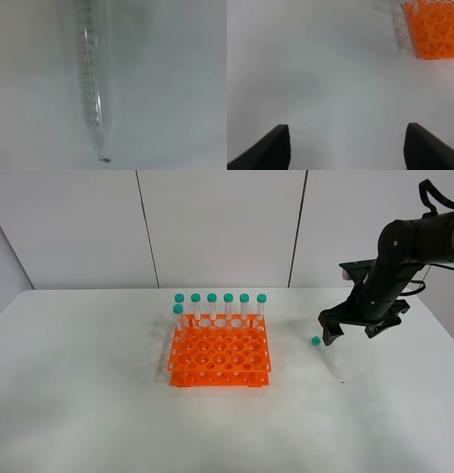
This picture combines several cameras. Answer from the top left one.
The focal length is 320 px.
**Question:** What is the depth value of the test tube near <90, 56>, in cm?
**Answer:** roughly 20.5 cm

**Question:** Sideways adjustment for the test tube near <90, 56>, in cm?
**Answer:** left by 0.9 cm

